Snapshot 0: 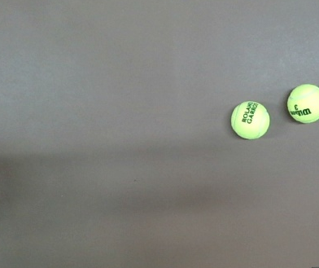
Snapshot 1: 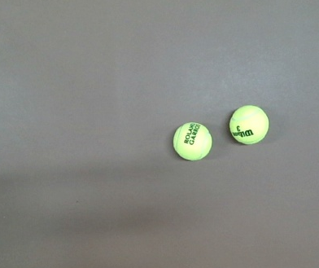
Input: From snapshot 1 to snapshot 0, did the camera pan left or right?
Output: left
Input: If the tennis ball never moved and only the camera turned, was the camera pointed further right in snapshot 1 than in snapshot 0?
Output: yes
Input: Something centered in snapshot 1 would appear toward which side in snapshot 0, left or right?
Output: right
